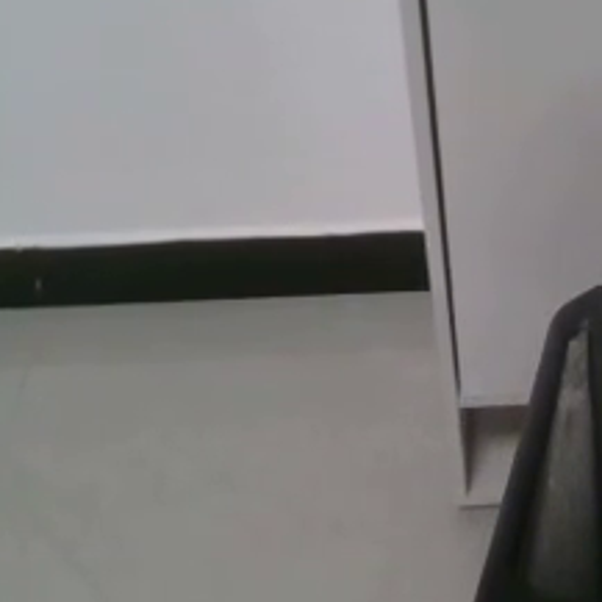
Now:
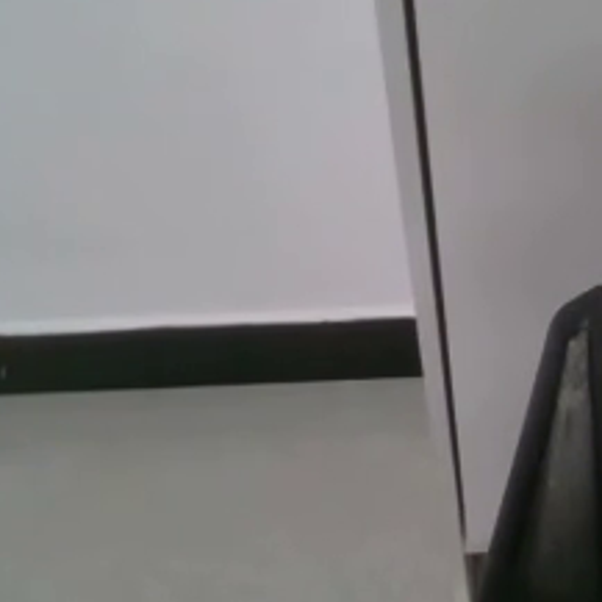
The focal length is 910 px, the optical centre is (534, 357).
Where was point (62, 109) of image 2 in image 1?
[101, 29]
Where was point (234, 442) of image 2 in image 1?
[249, 346]
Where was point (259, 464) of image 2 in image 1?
[273, 364]
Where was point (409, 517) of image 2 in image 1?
[409, 407]
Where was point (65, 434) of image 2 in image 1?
[94, 340]
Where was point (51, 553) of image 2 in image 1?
[86, 440]
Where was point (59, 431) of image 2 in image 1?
[89, 338]
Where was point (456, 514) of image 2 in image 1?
[454, 364]
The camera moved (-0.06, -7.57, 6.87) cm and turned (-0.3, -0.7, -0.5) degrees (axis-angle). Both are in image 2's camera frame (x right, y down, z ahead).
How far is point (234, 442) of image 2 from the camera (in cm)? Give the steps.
In image 1: (249, 346)
Lens distortion: small
Without the rotation = (249, 346) rotated by (0.3, 0.7, 0.5) degrees = (261, 339)
Disparity in y = 339 - 442 = -103 px
Pixels from centre = 339 - 357 = -18 px
Depth = (focal length × move down - pixels from centre × move ahead) / disparity = (910 × (-7.57) - (-18) × 6.87) / (-103) = (-6888.7 - (-123.66)) / (-103) = -6765.04 / (-103) = 65.7 cm
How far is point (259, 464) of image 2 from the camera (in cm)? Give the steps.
In image 1: (273, 364)
Lens distortion: small
Without the rotation = (273, 364) rotated by (0.3, 0.7, 0.5) degrees = (285, 357)
Disparity in y = 357 - 464 = -107 px
Pixels from centre = 357 - 357 = 0 px
Depth = (focal length × move down - pixels from centre × move ahead) / disparity = (910 × (-7.57) - 0 × 6.87) / (-107) = (-6888.7 - 0) / (-107) = -6888.7 / (-107) = 64.4 cm
